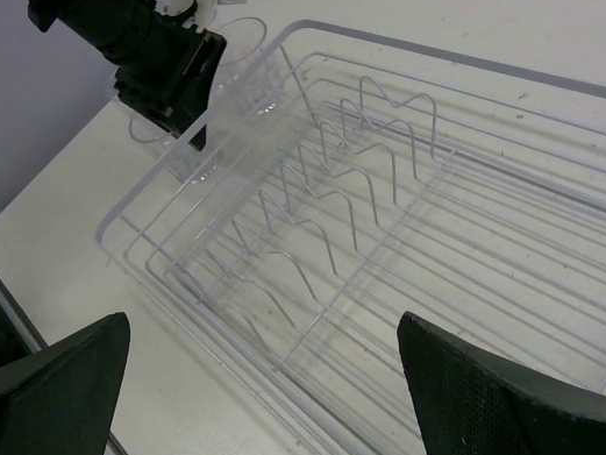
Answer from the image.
Tell me the distance from the camera to the rack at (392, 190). Give it in inches.
=> That's 18.0 in.
Does the end effector need a leftward or rightward shift to align with the rack?
=> Right, judging by the image.
